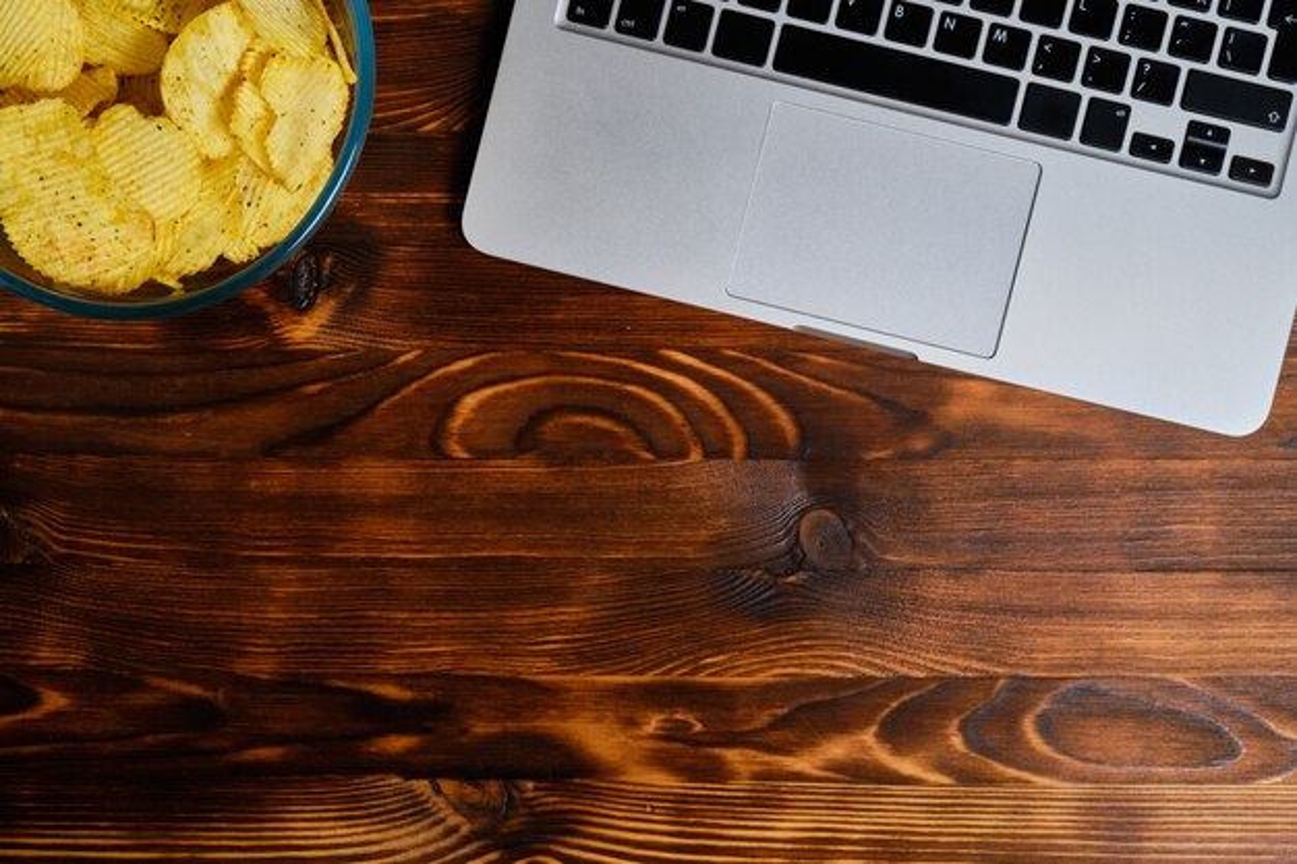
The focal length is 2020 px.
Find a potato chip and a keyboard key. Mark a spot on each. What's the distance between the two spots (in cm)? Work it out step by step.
Potato chip: pixel (303, 114), depth ≈ 72.8 cm
Keyboard key: pixel (896, 75), depth ≈ 75.1 cm
Gap across the image ≈ 21.7 cm
Depth gap = 75.1 − 72.8 = 2.3 cm
Straight-line distance = √(gap across the image² + depth gap²) = √(21.7² + 2.3²) = 21.8 cm
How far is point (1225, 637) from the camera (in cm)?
79.2
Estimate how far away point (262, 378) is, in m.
0.801
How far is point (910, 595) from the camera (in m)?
0.799
